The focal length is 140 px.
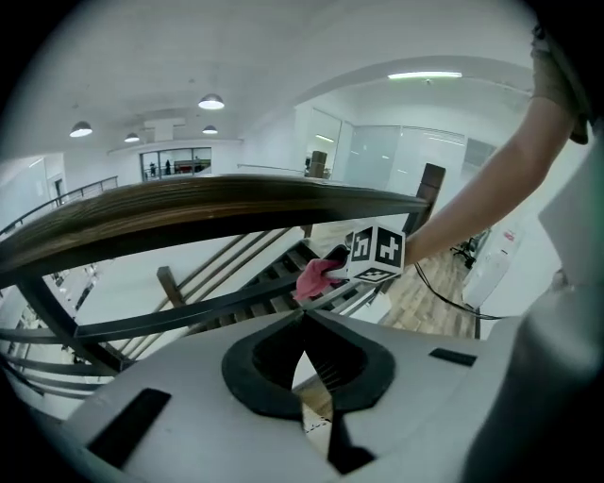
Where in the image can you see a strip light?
(426, 75)

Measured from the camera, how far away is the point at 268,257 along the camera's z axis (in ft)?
7.042

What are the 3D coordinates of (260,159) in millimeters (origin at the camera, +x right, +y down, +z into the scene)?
(-1336, -2534, 4029)

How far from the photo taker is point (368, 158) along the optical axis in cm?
298.8

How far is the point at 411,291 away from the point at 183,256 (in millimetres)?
2931

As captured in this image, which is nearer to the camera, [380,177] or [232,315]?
[232,315]

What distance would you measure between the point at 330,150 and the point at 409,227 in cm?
319.7

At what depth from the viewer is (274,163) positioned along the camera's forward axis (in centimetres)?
330.4

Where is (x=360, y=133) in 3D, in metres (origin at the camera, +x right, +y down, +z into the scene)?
(1.451, -2.686, 2.936)

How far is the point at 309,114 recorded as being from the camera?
2.308 m

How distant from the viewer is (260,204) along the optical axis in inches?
7.75

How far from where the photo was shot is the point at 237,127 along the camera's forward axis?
4844mm

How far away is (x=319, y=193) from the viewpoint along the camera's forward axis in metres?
0.254

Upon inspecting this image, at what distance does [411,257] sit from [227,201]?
34.6 cm

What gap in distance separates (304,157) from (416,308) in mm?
3194

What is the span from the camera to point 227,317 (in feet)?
5.825

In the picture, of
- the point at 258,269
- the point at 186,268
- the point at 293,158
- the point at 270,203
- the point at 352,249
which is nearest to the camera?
the point at 270,203

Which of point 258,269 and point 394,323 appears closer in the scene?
point 394,323
